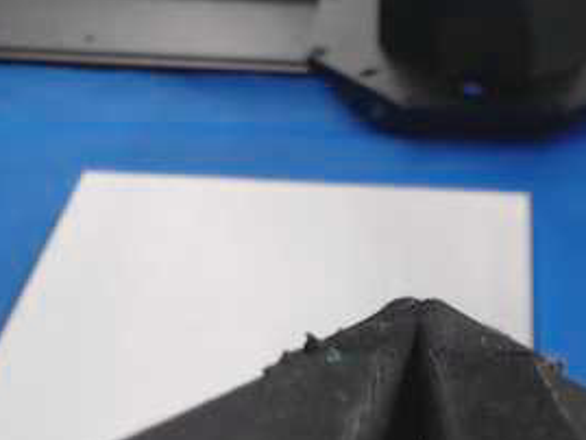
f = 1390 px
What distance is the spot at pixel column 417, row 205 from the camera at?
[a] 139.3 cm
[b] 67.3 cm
b
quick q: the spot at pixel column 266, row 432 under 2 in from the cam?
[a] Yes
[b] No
b
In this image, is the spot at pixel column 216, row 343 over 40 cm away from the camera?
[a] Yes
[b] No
a
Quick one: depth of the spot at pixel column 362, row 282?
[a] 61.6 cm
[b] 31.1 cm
a
